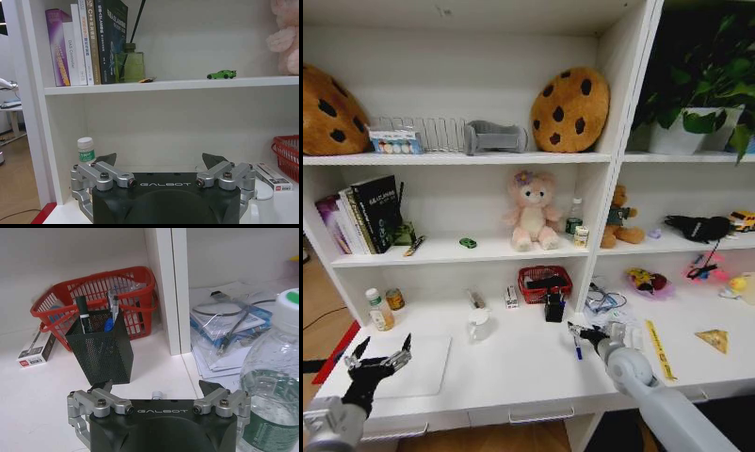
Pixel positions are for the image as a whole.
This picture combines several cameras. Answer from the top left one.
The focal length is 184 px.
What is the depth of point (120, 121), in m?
0.730
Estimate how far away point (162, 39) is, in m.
0.659
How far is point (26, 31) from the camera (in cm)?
68.2
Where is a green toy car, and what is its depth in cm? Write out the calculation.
Pixel: (222, 74)
Endpoints: (207, 75), (236, 74)
Apparent span = √((236 − 207)² + (75 − 74)²) = 29 px
Physical span ≈ 8.1 cm
Depth = focal length × physical span ÷ apparent span = 184 × 8.1 ÷ 29 = 51.4 cm
